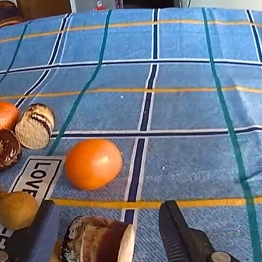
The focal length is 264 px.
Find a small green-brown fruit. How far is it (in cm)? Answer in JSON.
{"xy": [16, 209], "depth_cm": 15.6}
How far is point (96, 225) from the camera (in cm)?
12.6
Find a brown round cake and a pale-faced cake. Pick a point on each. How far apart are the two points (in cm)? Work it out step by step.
Brown round cake: at (97, 248), depth ≈ 11.7 cm
Pale-faced cake: at (35, 125), depth ≈ 22.4 cm
Offset in the image plane ≈ 8.6 cm
Depth offset = 22.4 − 11.7 = 10.7 cm
Distance = √(offset in the image plane² + depth offset²) = √(8.6² + 10.7²) = 13.7 cm
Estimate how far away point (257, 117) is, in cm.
21.9
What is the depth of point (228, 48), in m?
0.333
